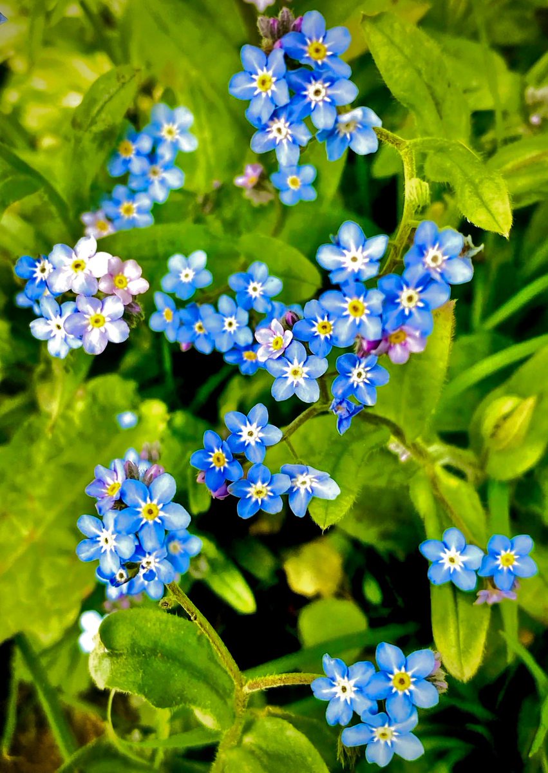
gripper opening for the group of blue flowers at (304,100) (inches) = 0.6
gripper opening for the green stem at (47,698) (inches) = 0.1
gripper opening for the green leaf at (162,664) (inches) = 0.4
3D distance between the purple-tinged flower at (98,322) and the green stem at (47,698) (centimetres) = 5.4
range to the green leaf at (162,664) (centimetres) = 10.9
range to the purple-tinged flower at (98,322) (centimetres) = 10.8
